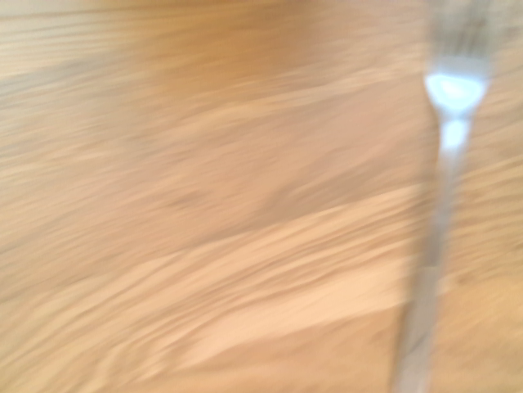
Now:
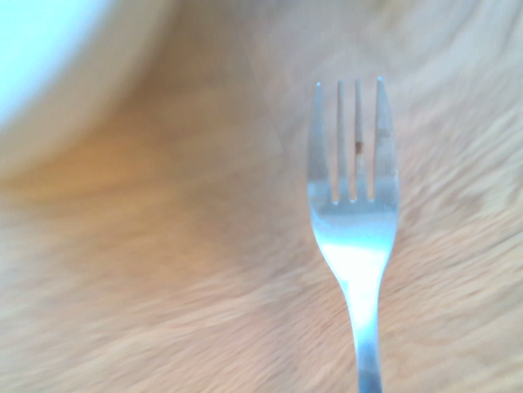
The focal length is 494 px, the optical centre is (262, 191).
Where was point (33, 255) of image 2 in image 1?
[153, 33]
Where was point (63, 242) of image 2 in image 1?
[178, 26]
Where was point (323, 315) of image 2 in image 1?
[381, 108]
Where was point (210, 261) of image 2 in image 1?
[296, 56]
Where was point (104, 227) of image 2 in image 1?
[212, 17]
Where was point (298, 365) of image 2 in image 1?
[356, 144]
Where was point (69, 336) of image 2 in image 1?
[177, 101]
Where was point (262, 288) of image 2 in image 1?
[335, 82]
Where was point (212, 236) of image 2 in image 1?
[299, 35]
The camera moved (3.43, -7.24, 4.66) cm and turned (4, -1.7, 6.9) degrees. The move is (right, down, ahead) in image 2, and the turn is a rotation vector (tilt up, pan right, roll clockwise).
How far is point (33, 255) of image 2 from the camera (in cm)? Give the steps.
Same point in image 1: (153, 33)
Lens distortion: small
Corrected for the turn = (153, 33) rotated by (-4, 1.7, -6.9) degrees = (154, 84)
Disparity in y = 84 - 255 = -171 px
Pixels from centre = 84 - 191 = -107 px
Depth = (focal length * move down - pixels from centre * move ahead) / disparity = (494 * (-7.24) - (-107) * 4.66) / (-171) = (-3576.56 - (-498.62)) / (-171) = -3077.94 / (-171) = 18.0 cm
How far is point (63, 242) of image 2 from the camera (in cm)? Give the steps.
Same point in image 1: (178, 26)
Lens distortion: small
Corrected for the turn = (178, 26) rotated by (-4, 1.7, -6.9) degrees = (178, 74)
Disparity in y = 74 - 242 = -168 px
Pixels from centre = 74 - 191 = -117 px
Depth = (focal length * move down - pixels from centre * move ahead) / disparity = (494 * (-7.24) - (-117) * 4.66) / (-168) = (-3576.56 - (-545.22)) / (-168) = -3031.34 / (-168) = 18.0 cm
